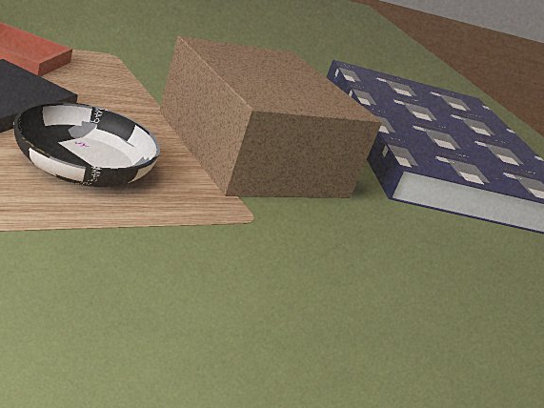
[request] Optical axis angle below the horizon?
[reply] 26°
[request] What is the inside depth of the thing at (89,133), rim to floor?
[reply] 1.8 cm
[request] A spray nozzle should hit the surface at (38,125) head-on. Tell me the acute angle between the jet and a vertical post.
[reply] 51°
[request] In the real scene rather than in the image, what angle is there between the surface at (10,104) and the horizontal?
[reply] 0°
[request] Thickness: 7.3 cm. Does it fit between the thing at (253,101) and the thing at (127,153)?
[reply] no
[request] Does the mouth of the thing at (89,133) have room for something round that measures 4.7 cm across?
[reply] yes
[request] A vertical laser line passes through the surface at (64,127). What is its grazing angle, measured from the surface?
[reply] 47°
